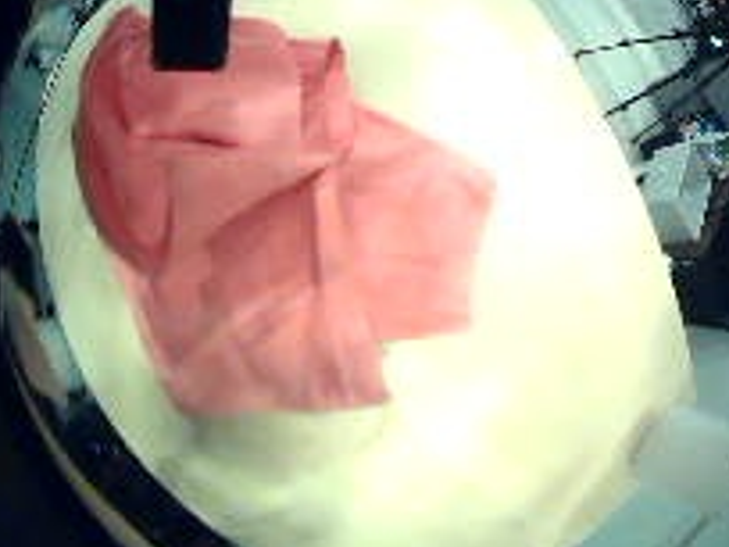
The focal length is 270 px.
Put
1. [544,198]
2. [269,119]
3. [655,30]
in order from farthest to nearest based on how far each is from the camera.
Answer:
1. [655,30]
2. [544,198]
3. [269,119]

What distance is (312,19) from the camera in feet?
0.643

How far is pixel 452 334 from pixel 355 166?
167 millimetres

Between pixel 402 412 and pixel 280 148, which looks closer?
pixel 280 148

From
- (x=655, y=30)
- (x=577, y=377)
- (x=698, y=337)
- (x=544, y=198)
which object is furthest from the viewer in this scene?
(x=655, y=30)

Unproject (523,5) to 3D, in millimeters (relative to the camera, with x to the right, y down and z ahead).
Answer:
(169, -330, 181)

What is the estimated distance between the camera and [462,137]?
0.210m

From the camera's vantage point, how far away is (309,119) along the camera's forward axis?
19.9 cm

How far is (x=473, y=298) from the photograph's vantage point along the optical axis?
0.231m

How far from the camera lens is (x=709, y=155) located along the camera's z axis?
19.25 inches

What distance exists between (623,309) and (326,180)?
14.40 inches

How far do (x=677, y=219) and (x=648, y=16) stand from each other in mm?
2186

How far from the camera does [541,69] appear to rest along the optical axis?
195 mm

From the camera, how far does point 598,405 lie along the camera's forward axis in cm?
25.2

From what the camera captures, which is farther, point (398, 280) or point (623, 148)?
point (623, 148)

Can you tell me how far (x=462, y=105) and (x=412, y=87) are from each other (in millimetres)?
51

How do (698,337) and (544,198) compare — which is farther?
(698,337)

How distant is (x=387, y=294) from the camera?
0.218 metres

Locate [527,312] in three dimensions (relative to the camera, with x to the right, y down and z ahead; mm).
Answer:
(153, 46, 233)

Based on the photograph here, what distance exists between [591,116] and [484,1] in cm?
19.9

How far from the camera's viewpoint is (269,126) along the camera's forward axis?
0.628 ft

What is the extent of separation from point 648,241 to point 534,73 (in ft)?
0.919

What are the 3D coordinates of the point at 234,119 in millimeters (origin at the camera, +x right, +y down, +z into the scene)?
(-108, -106, 185)
